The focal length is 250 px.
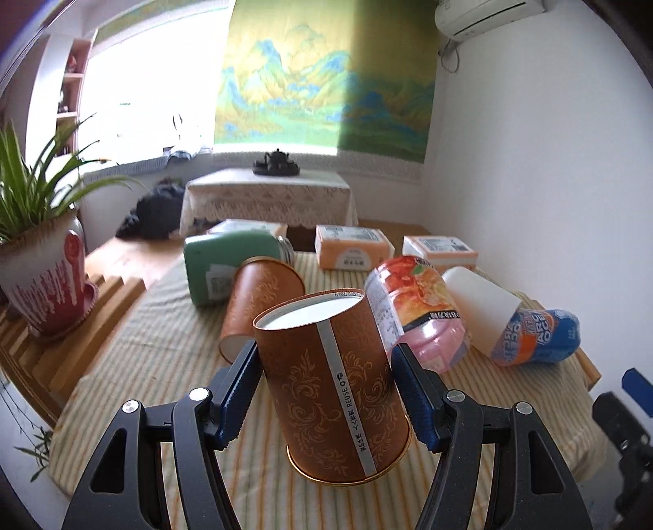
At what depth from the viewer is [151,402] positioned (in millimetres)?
150

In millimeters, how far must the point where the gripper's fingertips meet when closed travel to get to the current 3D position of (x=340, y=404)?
44

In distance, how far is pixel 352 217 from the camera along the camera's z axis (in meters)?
1.037

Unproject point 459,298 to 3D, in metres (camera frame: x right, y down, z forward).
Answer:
(0.142, 0.022, 0.245)

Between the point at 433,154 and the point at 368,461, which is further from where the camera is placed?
the point at 433,154

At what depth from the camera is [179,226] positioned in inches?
45.93

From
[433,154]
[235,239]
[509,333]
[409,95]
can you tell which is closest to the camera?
[509,333]

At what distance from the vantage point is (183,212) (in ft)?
3.122

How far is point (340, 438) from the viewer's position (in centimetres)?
9.1

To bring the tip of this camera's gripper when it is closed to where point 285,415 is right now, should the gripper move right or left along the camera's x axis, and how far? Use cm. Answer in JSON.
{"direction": "left", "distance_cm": 1.8}

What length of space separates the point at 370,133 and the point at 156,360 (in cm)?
173.1

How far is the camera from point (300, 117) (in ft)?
4.619

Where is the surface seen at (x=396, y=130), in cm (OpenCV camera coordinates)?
(47.3, -101.3, 147.6)

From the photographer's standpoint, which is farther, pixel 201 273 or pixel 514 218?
pixel 514 218

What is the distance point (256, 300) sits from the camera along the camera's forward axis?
0.644 feet

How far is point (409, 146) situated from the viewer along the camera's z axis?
1.535 m

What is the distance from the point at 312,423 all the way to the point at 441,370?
16.4cm

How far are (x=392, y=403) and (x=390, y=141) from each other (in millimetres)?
1777

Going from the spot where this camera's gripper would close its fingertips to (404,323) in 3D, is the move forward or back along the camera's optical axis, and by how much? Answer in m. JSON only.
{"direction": "forward", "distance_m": 0.049}

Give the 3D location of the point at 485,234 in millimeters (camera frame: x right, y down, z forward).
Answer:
(826, -227, 1116)

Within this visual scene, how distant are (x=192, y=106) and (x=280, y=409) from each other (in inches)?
81.76

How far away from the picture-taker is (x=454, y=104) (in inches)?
49.20

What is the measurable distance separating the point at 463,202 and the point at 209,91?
1.882m

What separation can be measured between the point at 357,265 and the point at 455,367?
0.209 m

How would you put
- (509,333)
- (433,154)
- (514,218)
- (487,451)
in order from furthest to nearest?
(433,154)
(514,218)
(509,333)
(487,451)

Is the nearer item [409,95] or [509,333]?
[509,333]

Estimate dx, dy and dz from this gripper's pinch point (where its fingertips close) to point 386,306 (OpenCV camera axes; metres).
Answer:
(0.049, -0.010, 0.075)
